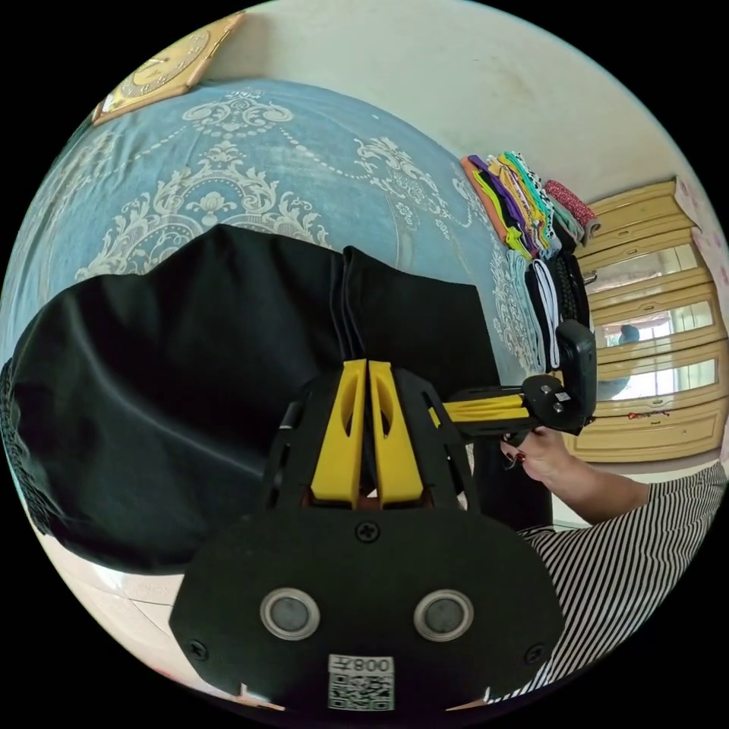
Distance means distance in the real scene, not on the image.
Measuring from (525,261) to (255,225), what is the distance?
2.908ft

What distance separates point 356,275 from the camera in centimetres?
25.2

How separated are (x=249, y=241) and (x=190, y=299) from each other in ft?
0.296

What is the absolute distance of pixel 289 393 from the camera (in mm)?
211

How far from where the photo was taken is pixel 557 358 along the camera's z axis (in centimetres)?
57.8

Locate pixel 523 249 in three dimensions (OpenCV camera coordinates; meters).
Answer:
(0.746, -0.573, 0.753)

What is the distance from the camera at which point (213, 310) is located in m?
0.173

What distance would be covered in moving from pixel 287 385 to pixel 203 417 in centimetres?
9.0

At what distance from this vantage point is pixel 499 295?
561 mm

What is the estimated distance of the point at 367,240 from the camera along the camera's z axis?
317 millimetres

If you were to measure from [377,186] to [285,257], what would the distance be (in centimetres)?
31.9

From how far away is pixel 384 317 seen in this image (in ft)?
0.920

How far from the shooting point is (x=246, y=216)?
21.6 centimetres

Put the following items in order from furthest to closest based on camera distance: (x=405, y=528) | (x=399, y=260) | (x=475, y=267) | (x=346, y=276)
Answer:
(x=475, y=267)
(x=399, y=260)
(x=346, y=276)
(x=405, y=528)

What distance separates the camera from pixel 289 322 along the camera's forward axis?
0.212 metres

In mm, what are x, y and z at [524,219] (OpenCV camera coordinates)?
(615, -585, 567)

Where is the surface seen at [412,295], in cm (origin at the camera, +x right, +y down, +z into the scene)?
(7.2, -11.5, 31.5)

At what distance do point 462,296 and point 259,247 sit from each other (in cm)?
36.1

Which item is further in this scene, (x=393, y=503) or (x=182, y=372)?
(x=182, y=372)

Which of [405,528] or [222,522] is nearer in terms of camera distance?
[405,528]

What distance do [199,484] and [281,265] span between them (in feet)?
0.783

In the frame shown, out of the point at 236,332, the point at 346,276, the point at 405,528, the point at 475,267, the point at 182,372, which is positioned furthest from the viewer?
the point at 475,267

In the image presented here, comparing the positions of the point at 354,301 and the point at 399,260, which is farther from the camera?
the point at 399,260
